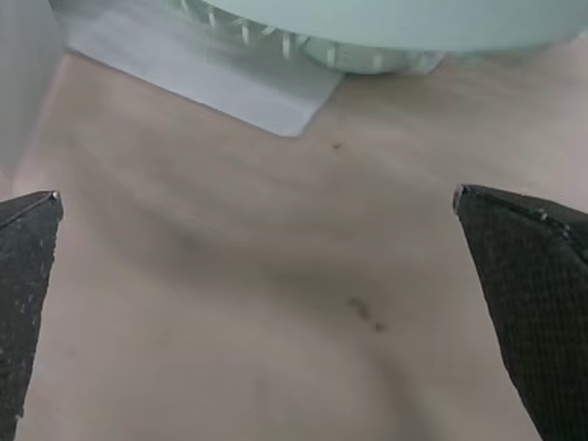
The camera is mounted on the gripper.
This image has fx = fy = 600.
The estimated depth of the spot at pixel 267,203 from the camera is 15.3 cm.
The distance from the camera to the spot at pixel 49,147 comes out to 16.5 cm.
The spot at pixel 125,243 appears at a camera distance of 14.6 cm.
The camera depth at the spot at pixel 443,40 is 10.5 cm.
